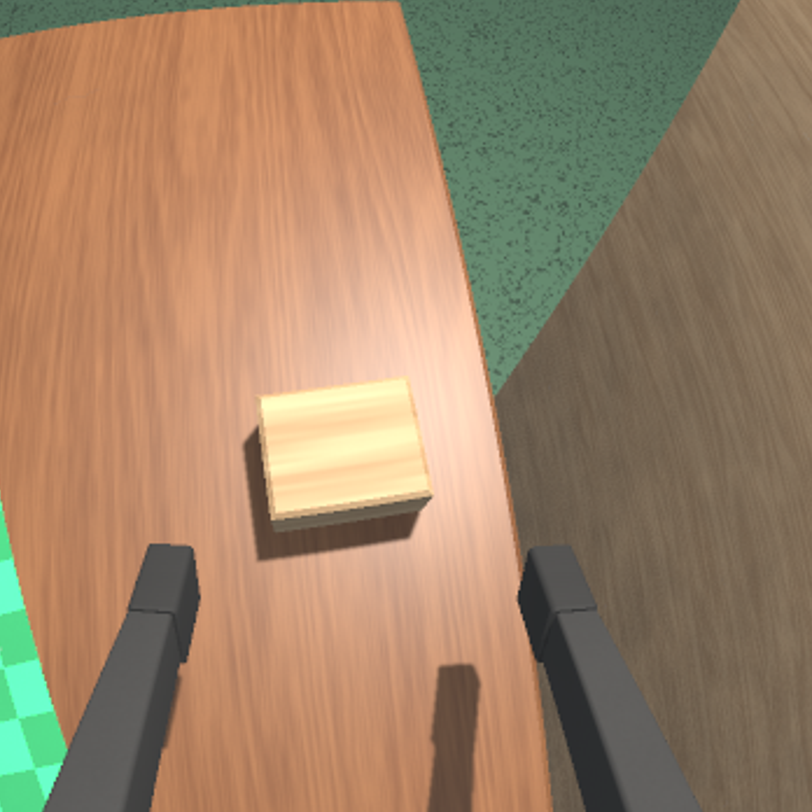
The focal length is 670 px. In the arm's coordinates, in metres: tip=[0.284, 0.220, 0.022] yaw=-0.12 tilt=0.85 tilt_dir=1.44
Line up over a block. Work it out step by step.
Block: pixel (341, 453)
Where the gripper would land if lowered vertically: (348, 594)
Error right in the image ≈ -0.003 m
Error up in the image ≈ 0.032 m
Image right, in the arm's axes = (cos(yaw), sin(yaw)) = (cos(-0.12), sin(-0.12)) = (0.993, -0.120)
Image up, in the arm's axes = (-sin(yaw), cos(yaw)) = (0.120, 0.993)
Move = error right × image right + error up × image up = -0.003 × (0.993, -0.120) + 0.032 × (0.120, 0.993) = (0.001, 0.032) m
Target = tip + move = (0.284, 0.220) + (0.001, 0.032) = (0.285, 0.252) m
Length of the move = √(0.001² + 0.032²) = 0.032 m
Lined up before the move (within 0.02 m)? 0.032 ≥ 0.02, so no
